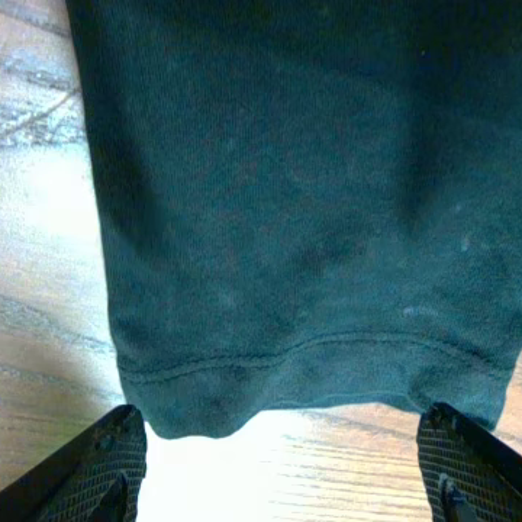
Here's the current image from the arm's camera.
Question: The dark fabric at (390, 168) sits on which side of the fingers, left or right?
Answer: right

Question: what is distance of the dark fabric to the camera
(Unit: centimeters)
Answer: roughly 11.2 centimetres

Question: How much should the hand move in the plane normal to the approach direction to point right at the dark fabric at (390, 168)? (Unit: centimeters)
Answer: 2.7 centimetres right, 4.3 centimetres up

